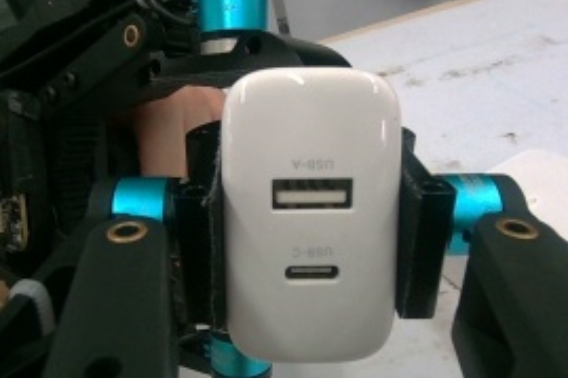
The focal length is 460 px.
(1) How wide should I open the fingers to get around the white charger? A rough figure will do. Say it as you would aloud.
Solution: Thirty-three millimetres
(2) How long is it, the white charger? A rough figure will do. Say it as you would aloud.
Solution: Fifty-seven millimetres
